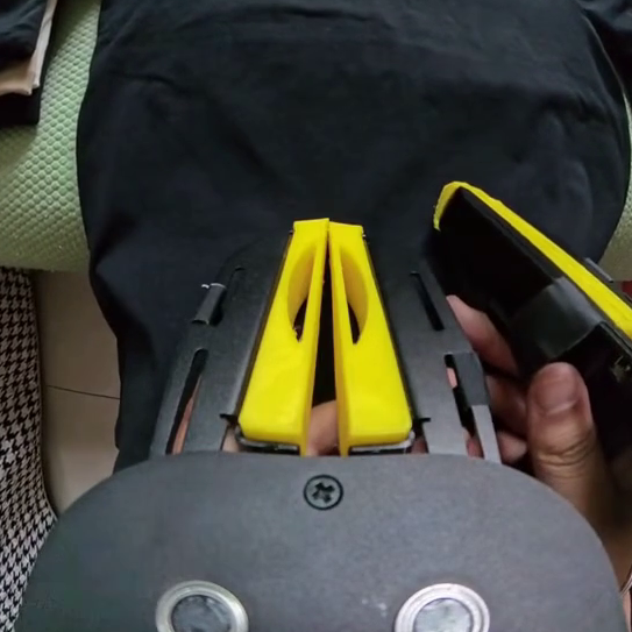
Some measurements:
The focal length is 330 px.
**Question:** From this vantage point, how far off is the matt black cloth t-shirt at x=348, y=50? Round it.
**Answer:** The camera is 0.20m from the matt black cloth t-shirt at x=348, y=50.

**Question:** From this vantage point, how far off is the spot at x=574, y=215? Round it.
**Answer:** The camera is 0.22m from the spot at x=574, y=215.

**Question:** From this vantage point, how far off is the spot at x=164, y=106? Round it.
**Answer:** The camera is 0.20m from the spot at x=164, y=106.

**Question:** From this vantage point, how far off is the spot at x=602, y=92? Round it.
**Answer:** The camera is 0.21m from the spot at x=602, y=92.

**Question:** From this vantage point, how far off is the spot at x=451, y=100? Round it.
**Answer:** The camera is 0.21m from the spot at x=451, y=100.

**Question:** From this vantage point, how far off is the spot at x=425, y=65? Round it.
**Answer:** The camera is 0.21m from the spot at x=425, y=65.

